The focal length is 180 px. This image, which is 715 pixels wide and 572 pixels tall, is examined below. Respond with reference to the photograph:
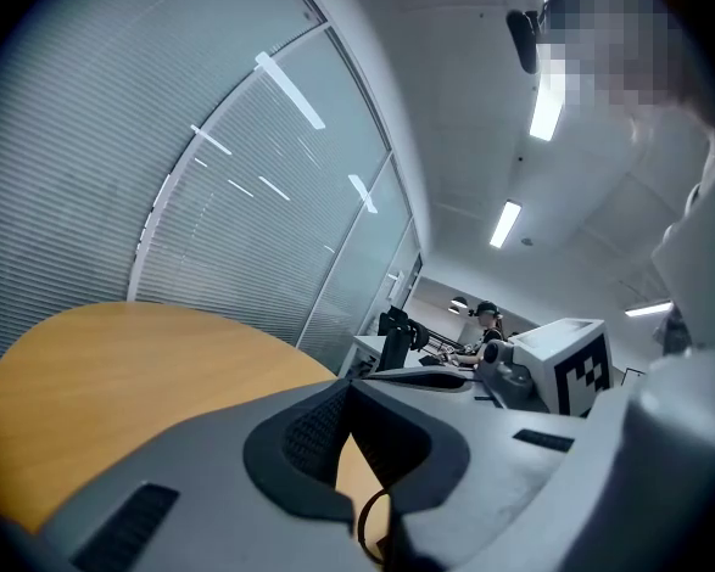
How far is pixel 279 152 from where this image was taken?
733 millimetres

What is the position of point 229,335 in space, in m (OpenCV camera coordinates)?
(-0.507, 0.194, 0.624)

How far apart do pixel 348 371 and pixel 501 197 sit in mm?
3602

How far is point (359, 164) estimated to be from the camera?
1.22m

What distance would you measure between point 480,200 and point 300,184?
3.21 meters

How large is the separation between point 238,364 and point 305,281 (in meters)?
0.79

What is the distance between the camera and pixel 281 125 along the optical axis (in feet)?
2.21

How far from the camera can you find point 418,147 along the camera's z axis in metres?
1.86

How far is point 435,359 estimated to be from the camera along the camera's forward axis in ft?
5.29

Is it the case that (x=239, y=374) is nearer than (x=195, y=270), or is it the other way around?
(x=239, y=374)

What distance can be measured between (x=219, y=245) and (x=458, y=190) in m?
3.54

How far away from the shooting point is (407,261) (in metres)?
2.96

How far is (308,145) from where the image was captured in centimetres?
83.6

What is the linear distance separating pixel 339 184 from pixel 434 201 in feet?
8.42

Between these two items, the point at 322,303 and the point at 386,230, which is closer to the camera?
the point at 322,303

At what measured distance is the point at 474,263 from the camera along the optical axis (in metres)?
3.80

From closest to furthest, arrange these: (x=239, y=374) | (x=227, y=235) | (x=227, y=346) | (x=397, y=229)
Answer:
1. (x=239, y=374)
2. (x=227, y=346)
3. (x=227, y=235)
4. (x=397, y=229)

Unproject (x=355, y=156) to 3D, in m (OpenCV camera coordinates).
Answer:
(-0.011, -0.909, 1.140)

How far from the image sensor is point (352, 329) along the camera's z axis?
7.136ft

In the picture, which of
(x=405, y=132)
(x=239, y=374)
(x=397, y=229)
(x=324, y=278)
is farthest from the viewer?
(x=397, y=229)

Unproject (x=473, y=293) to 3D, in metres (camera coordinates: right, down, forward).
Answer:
(2.545, 0.160, 3.691)

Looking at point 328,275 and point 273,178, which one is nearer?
point 273,178

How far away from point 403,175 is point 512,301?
142.29 inches
